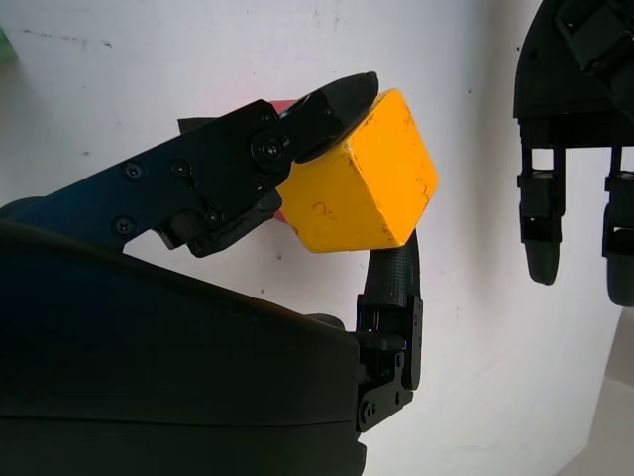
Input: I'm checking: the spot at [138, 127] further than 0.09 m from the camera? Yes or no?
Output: Yes.
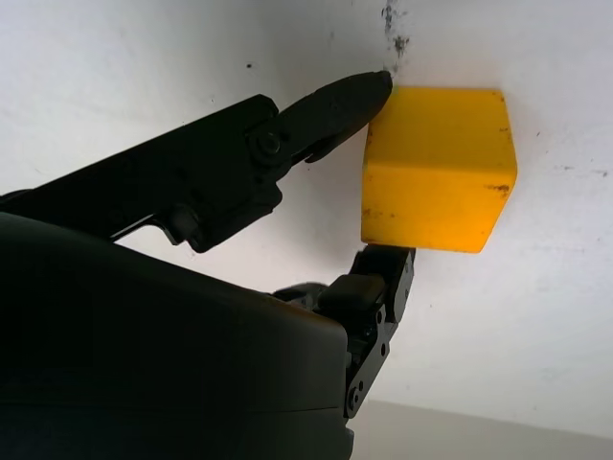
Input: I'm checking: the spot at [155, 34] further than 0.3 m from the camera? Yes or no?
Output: No.
